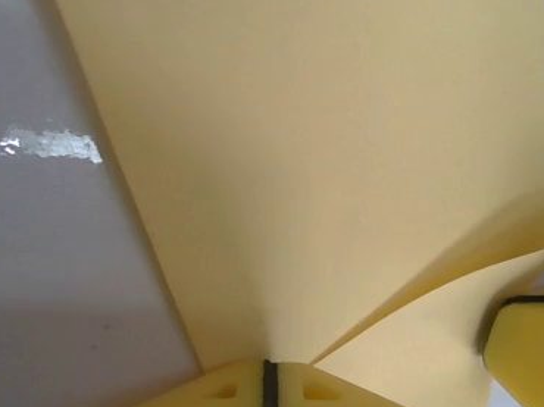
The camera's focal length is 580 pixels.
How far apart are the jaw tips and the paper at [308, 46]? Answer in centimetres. The paper at [308, 46] is 5.5 cm away.
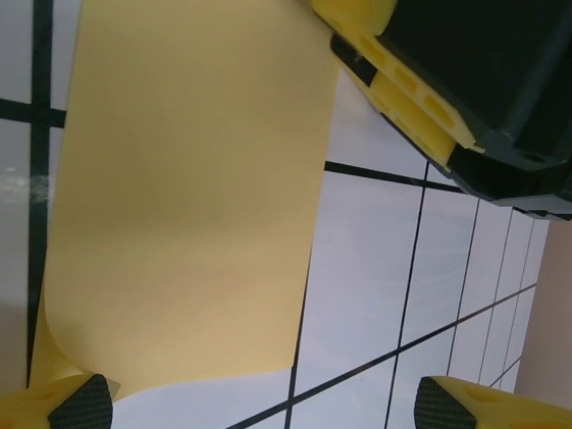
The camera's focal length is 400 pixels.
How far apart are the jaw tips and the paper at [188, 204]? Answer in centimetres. The paper at [188, 204] is 5.6 cm away.
